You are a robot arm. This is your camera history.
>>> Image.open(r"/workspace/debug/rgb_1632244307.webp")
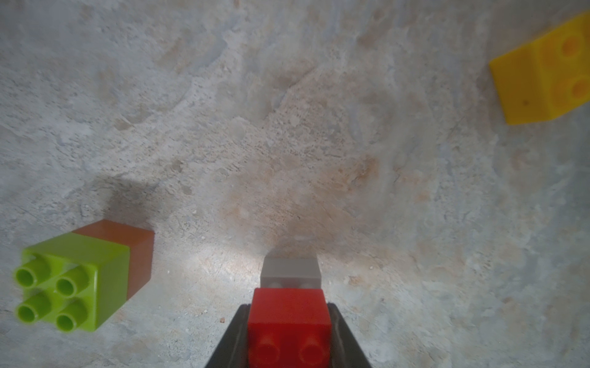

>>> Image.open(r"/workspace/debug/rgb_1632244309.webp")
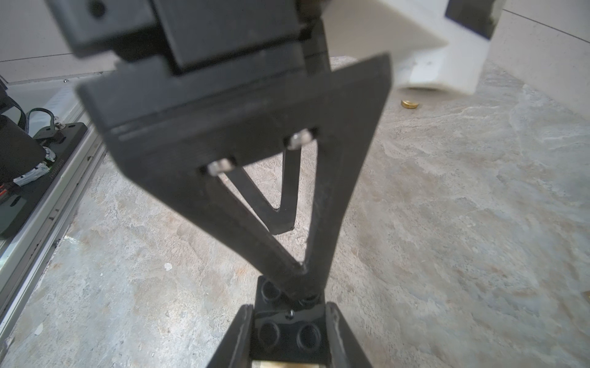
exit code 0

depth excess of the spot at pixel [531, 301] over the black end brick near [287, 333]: 9.4 cm.
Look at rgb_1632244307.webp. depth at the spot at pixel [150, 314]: 13.6 cm.
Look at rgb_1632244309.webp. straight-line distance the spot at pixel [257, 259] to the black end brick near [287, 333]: 3.5 cm.
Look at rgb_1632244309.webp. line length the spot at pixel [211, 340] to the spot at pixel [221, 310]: 2.1 cm.
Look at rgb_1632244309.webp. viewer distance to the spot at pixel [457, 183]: 25.2 cm.
